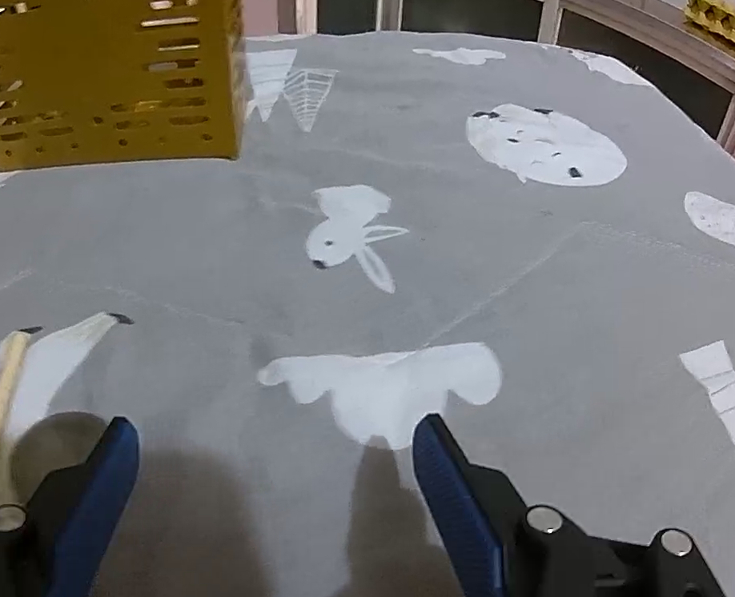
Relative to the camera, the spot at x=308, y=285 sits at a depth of 182 mm.
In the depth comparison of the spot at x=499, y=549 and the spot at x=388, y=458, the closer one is the spot at x=499, y=549.
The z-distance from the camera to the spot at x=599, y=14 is 887 mm.
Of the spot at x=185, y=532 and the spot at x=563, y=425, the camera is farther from the spot at x=563, y=425.
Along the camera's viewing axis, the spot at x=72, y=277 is 171 mm out.
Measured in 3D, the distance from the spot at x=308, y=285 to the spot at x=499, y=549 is 126 mm.
